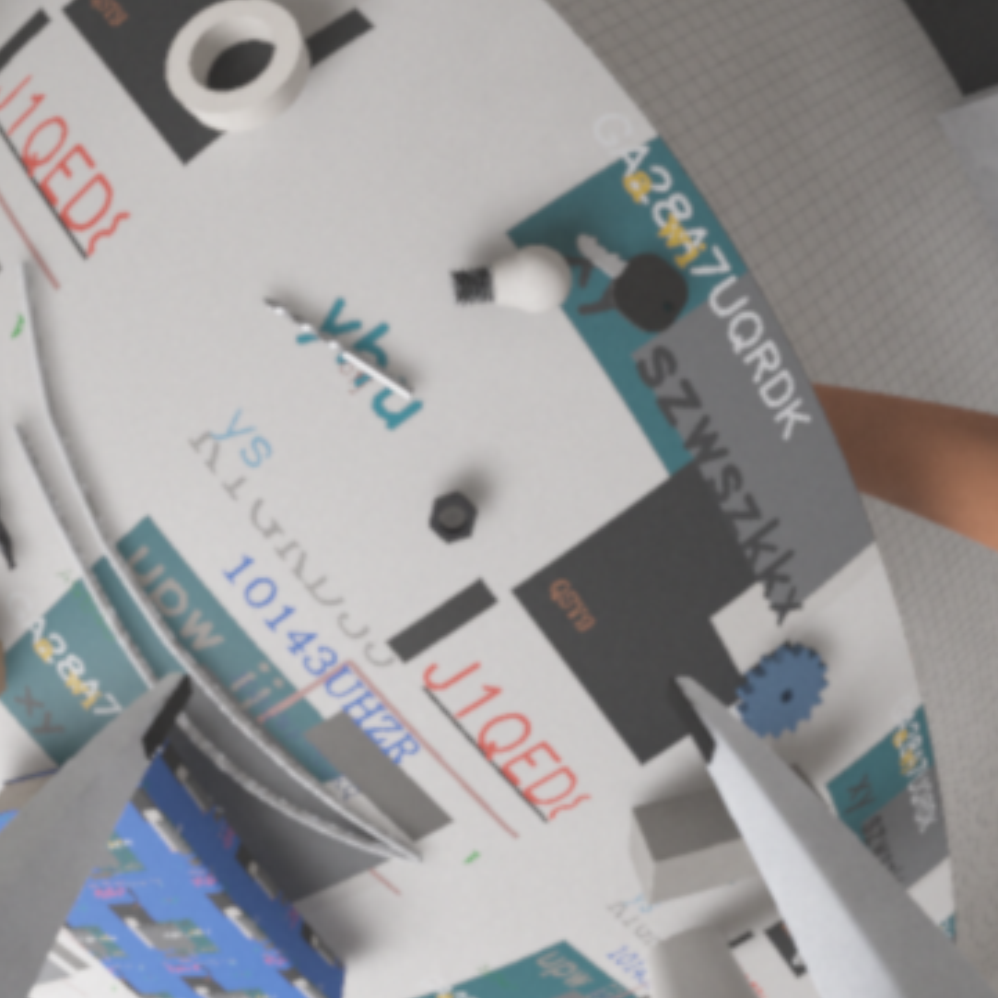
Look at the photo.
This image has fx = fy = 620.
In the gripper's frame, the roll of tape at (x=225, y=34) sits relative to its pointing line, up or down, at 194 millimeters up.
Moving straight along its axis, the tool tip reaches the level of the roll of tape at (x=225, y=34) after 97 millimeters.
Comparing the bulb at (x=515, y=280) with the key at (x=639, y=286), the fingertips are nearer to the bulb.
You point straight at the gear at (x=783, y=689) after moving 159 millimeters right and 70 millimeters down.
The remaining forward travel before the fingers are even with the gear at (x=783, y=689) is 98 millimeters.
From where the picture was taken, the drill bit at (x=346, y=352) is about 207 millimeters away.
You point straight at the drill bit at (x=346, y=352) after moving 29 millimeters left and 69 millimeters up.
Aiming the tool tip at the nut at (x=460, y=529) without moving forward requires 11 millimeters right and 6 millimeters up.
